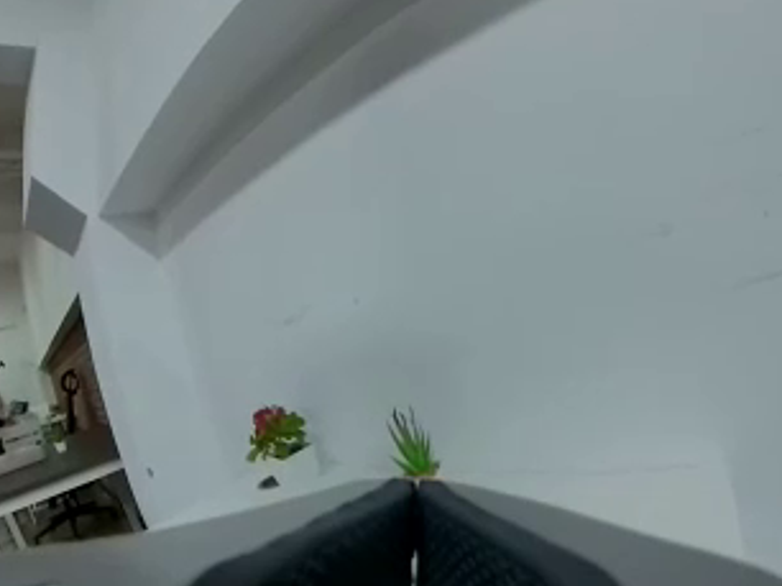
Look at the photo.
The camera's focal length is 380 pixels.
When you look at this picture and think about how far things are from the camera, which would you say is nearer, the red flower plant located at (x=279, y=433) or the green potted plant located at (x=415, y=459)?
green potted plant

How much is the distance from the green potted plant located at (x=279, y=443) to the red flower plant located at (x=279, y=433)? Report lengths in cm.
1.8

